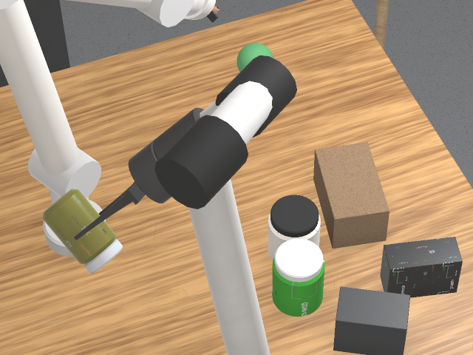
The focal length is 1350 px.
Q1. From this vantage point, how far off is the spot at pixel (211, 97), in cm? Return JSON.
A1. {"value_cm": 240}

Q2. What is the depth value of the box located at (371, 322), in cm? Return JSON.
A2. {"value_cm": 200}

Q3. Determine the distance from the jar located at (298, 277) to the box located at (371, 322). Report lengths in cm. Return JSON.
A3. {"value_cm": 13}

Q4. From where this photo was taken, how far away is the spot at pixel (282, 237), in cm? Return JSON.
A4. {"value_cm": 210}

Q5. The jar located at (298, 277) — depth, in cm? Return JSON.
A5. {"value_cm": 202}

